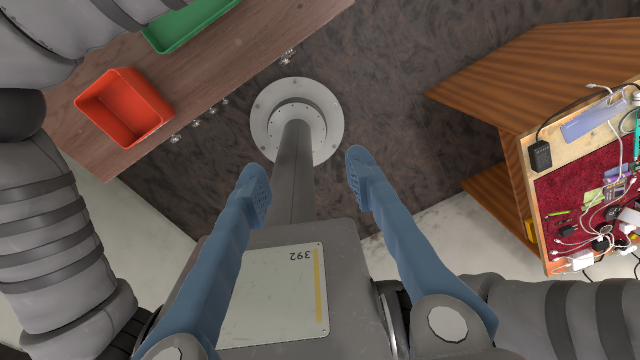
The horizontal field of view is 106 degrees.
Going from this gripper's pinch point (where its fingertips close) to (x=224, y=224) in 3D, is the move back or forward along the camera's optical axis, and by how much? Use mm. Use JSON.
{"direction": "back", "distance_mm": 54}

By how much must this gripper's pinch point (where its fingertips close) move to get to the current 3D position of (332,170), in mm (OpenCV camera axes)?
(91, -59, 1424)

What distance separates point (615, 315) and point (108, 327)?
1.717 feet

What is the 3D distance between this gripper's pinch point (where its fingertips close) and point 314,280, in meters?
0.24

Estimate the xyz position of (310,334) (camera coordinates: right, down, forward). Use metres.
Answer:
(-0.012, 0.187, 0.295)

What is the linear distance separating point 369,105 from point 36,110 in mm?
1335

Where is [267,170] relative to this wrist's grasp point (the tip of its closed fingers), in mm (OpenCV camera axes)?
(-330, -58, 1399)

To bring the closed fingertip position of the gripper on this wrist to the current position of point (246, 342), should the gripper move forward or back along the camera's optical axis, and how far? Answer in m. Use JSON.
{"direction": "forward", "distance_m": 0.119}

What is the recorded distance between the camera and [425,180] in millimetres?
1676

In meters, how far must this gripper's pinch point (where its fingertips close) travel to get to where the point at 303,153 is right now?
0.73

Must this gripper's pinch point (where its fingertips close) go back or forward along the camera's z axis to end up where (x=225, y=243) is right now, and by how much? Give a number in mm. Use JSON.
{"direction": "back", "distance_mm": 65}

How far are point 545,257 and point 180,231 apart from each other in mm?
2073

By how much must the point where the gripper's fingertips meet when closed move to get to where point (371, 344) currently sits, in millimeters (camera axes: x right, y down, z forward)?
(68, 192, 102)

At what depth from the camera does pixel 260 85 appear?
132.3 centimetres

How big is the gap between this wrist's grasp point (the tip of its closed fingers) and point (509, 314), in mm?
250

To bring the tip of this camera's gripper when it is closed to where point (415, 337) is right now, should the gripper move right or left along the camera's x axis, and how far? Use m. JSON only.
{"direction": "right", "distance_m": 0.033}

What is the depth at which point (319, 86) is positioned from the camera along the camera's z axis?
4.260 ft

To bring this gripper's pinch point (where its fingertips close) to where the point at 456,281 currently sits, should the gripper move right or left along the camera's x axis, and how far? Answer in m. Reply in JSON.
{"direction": "right", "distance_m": 0.051}

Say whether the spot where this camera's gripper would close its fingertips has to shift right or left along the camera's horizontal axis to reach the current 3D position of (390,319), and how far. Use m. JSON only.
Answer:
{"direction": "right", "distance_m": 0.100}

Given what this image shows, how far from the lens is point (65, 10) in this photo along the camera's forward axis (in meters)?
0.21
